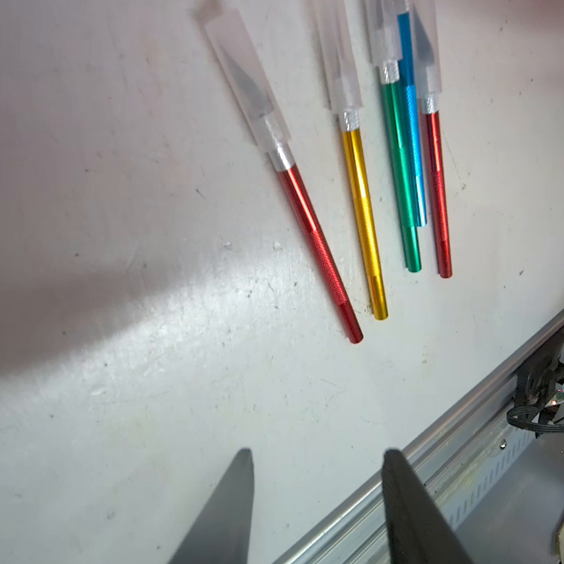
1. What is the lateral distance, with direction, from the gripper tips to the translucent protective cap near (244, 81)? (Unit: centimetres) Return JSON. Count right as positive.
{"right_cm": -2.4}
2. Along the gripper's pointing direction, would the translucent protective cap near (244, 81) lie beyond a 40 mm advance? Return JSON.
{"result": true}
